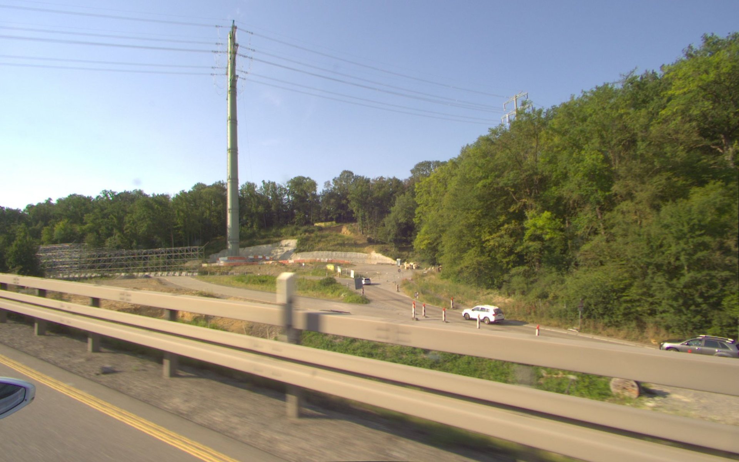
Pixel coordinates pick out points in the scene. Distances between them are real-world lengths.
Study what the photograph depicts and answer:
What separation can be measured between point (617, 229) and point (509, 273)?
1586 centimetres

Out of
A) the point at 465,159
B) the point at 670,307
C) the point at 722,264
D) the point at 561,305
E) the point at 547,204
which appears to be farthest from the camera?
the point at 465,159

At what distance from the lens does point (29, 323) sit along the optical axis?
24.6 feet

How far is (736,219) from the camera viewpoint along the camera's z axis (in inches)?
1135

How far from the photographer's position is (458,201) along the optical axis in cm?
5354

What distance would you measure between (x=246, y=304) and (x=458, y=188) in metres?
34.5

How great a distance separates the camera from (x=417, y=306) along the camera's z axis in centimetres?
5046

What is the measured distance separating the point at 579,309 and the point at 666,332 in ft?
21.2

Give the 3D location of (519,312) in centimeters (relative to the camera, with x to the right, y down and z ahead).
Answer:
(1655, 787, 4179)

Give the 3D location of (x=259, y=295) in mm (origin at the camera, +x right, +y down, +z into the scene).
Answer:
(-18323, 9079, 62446)

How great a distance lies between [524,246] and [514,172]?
8.54 metres

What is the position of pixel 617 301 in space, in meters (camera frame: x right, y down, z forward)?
(22.09, 5.45, 33.78)

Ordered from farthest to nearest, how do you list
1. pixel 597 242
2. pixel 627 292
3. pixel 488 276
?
pixel 488 276, pixel 597 242, pixel 627 292

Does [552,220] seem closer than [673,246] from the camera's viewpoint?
No

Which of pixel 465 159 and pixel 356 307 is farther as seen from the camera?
pixel 465 159

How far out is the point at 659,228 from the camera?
1235 inches

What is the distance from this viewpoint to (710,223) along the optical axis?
30.7 metres

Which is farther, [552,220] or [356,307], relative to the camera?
[356,307]

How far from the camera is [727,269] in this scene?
89.8ft

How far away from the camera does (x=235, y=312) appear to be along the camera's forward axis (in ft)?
152

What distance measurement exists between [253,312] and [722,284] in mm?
44778

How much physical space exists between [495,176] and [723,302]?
24312 millimetres

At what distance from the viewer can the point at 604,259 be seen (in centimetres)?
3994
